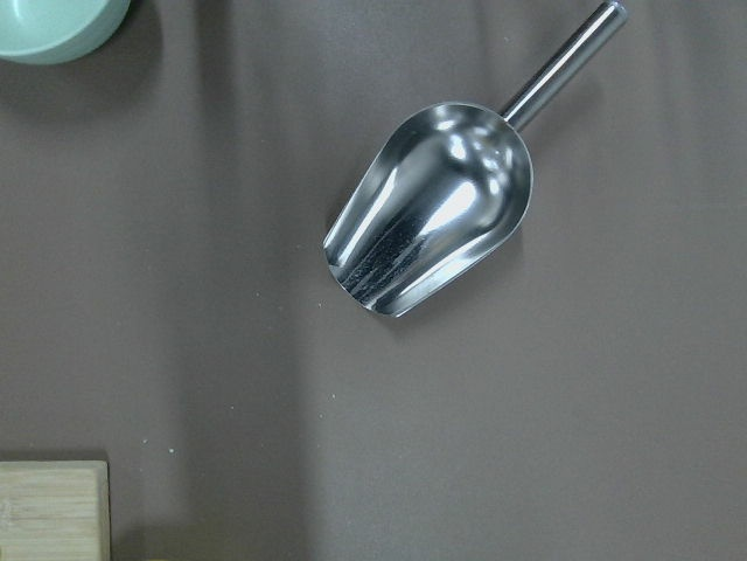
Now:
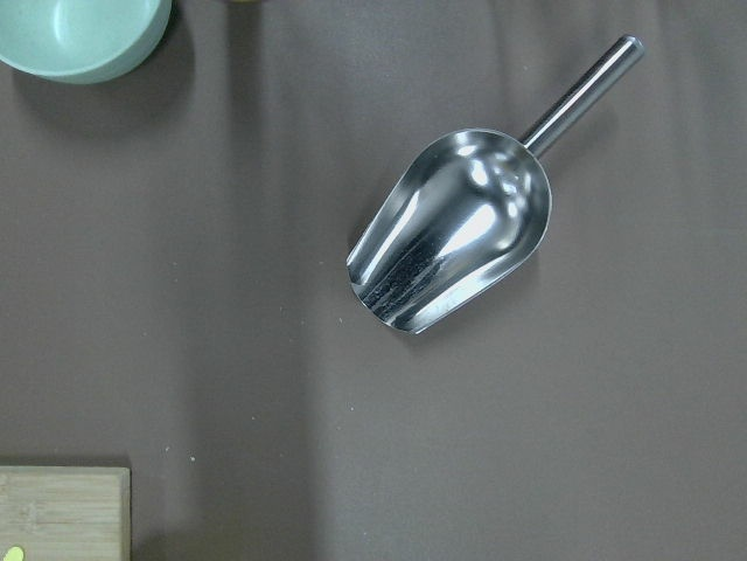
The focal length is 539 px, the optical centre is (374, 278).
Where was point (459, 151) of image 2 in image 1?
[438, 126]
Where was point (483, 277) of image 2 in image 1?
[465, 257]
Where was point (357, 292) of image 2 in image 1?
[336, 275]
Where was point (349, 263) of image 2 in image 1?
[326, 245]
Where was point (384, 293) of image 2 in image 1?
[364, 276]
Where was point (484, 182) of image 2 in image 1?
[465, 158]
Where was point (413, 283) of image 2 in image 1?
[394, 265]
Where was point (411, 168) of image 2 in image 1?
[388, 145]
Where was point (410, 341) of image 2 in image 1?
[392, 325]
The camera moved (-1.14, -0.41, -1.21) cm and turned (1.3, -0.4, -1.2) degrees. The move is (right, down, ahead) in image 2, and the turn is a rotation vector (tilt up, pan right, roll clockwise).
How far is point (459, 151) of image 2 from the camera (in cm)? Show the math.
Same point in image 1: (438, 126)
Lens distortion: small
Corrected for the turn = (438, 126) rotated by (-1.3, 0.4, 1.2) degrees = (444, 140)
Disparity in x = 444 - 459 = -15 px
Pixels from centre = 444 - 374 = 70 px
Depth = (focal length * move right - pixels from centre * move ahead) / disparity = (539 * (-1.14) - 70 * (-1.21)) / (-15) = (-614.46 - (-84.7)) / (-15) = -529.76 / (-15) = 35.3 cm
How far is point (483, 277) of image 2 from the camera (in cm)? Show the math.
Same point in image 1: (465, 257)
Lens distortion: small
Corrected for the turn = (465, 257) rotated by (-1.3, 0.4, 1.2) degrees = (469, 271)
Disparity in x = 469 - 483 = -14 px
Pixels from centre = 469 - 374 = 95 px
Depth = (focal length * move right - pixels from centre * move ahead) / disparity = (539 * (-1.14) - 95 * (-1.21)) / (-14) = (-614.46 - (-114.95)) / (-14) = -499.51 / (-14) = 35.7 cm
